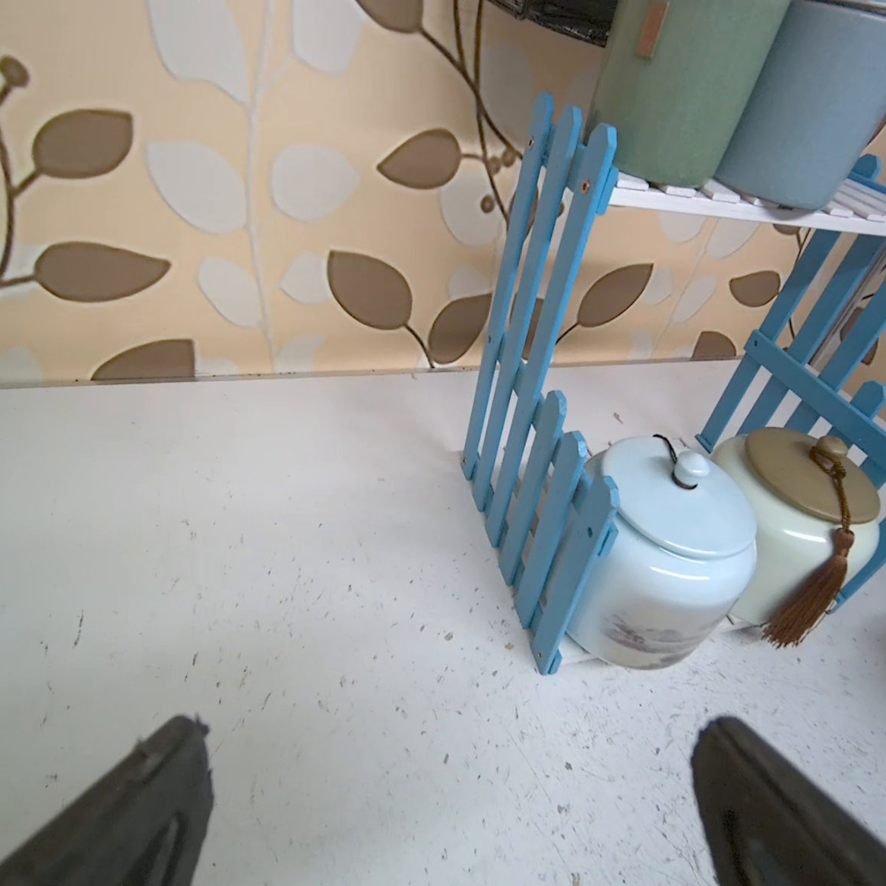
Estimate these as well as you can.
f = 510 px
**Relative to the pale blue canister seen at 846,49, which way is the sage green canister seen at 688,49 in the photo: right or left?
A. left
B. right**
A.

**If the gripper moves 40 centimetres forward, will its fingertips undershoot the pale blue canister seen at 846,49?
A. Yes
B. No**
B.

